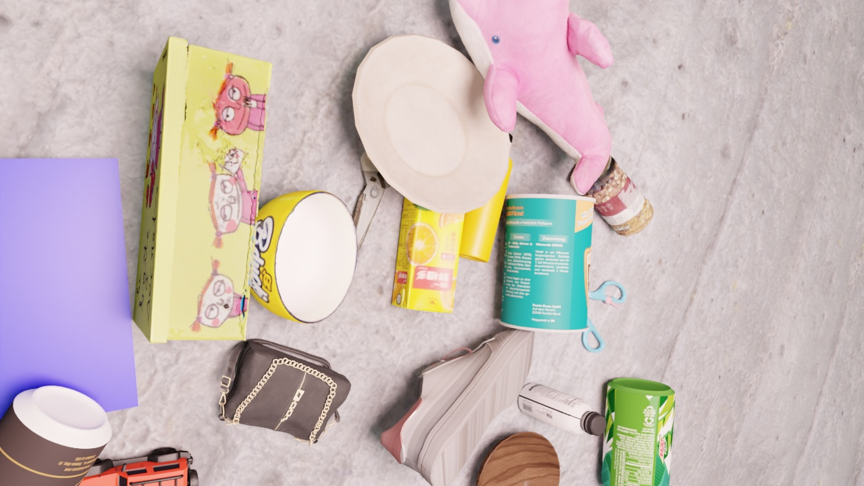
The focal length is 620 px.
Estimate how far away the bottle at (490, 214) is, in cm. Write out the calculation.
Edges: (511, 158), (483, 262)
Physical size ≈ 11.9 cm
Size in the image = √((511 - 483)² + (262 - 158)²) = 108 px
Depth = focal length × physical size / size in the image = 620 × 11.9 / 108 = 68.3 cm
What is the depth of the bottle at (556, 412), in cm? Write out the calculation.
Edges: (518, 394), (605, 427)
Physical size ≈ 10.5 cm
Size in the image = √((605 - 518)² + (427 - 394)²) = 93 px
Depth = focal length × physical size / size in the image = 620 × 10.5 / 93 = 70.0 cm
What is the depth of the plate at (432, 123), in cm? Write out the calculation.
Edges: (432, 38), (432, 210)
Physical size ≈ 17.4 cm
Size in the image = 210 - 38 = 172 px
Depth = focal length × physical size / size in the image = 620 × 17.4 / 172 = 62.7 cm
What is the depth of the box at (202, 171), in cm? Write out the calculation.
Edges: (214, 49), (187, 339)
Physical size ≈ 23.5 cm
Size in the image = √((214 - 187)² + (339 - 49)²) = 291 px
Depth = focal length × physical size / size in the image = 620 × 23.5 / 291 = 50.1 cm
